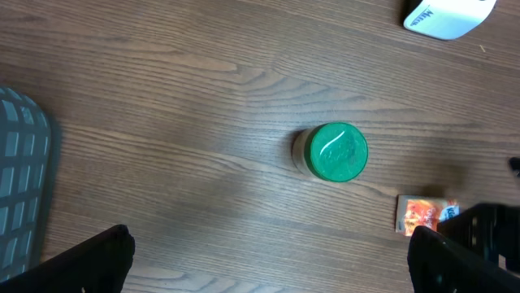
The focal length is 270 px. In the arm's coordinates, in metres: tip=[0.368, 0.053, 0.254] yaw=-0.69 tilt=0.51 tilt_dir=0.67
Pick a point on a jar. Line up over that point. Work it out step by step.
Jar: pixel (331, 146)
Spot straight below the gripper: (237, 180)
Offset right in the image ≈ 0.096 m
Offset up in the image ≈ 0.043 m
Image right, in the arm's axes = (cos(yaw), sin(yaw)) = (cos(-0.69), sin(-0.69)) = (0.771, -0.637)
Image up, in the arm's axes = (-sin(yaw), cos(yaw)) = (0.637, 0.771)
Move = offset right × image right + offset up × image up = 0.096 × (0.771, -0.637) + 0.043 × (0.637, 0.771) = (0.101, -0.028) m
New position = tip + move = (0.368, 0.053) + (0.101, -0.028) = (0.469, 0.025) m
Length of the move = √(0.101² + (-0.028)²) = 0.105 m
Lined up already (within 0.02 m)? 0.105 ≥ 0.02, so no
